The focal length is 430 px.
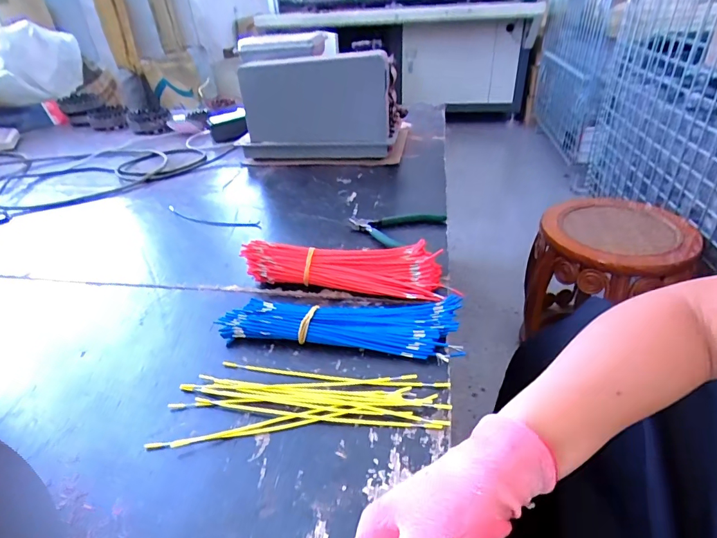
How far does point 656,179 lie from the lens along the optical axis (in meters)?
1.091

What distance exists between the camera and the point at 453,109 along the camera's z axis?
231.3 cm

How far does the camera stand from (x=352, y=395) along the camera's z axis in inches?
15.63

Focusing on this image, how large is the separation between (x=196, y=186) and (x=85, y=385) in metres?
0.492

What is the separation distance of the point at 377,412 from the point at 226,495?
13.9cm

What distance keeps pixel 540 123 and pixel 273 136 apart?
5.189ft

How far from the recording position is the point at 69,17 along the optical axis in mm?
1631

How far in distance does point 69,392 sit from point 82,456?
0.091 m

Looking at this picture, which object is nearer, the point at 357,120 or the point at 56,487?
the point at 56,487

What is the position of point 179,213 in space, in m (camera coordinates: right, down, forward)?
(-0.317, -0.098, 0.753)

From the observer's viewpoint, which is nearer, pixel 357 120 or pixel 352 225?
pixel 352 225

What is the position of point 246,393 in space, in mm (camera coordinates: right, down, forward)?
(-109, 121, 413)

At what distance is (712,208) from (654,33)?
60.4 cm

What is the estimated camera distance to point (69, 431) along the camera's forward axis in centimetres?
38.7

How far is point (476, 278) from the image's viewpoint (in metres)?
1.384

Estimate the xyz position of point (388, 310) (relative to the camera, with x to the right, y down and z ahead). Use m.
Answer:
(0.034, 0.047, 0.484)

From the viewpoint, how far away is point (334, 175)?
850 mm

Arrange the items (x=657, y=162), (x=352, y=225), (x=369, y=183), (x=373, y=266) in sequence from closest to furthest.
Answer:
(x=373, y=266), (x=352, y=225), (x=369, y=183), (x=657, y=162)

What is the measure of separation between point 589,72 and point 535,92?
70.6 centimetres

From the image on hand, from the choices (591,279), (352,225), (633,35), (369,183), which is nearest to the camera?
(352,225)

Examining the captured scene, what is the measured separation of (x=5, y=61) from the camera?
130.8 cm

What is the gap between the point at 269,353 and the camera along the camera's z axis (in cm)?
45.7

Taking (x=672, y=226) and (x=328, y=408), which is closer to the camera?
(x=328, y=408)
